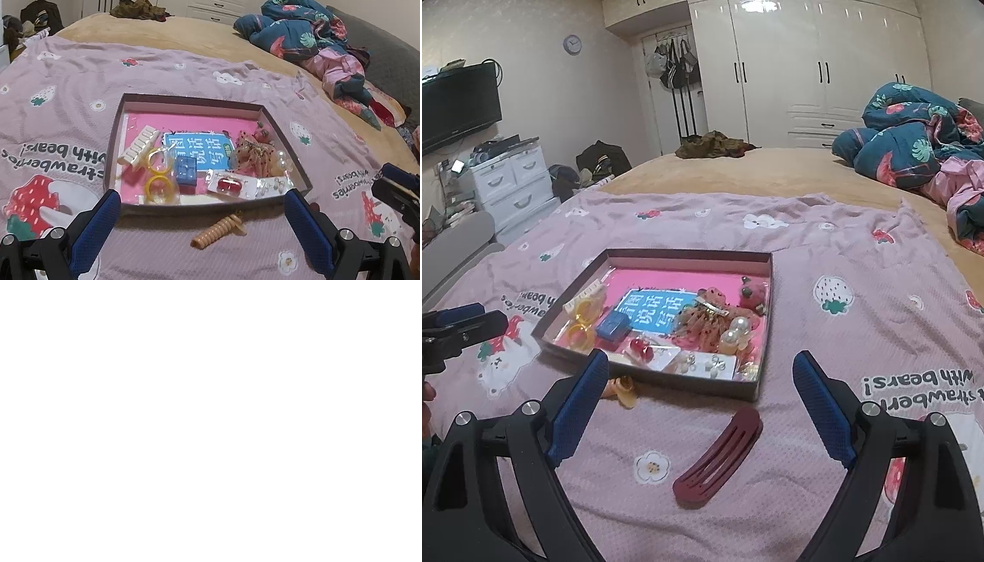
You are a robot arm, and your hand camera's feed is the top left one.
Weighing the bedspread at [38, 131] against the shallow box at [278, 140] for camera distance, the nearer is the bedspread.
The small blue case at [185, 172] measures 1.2 inches across.
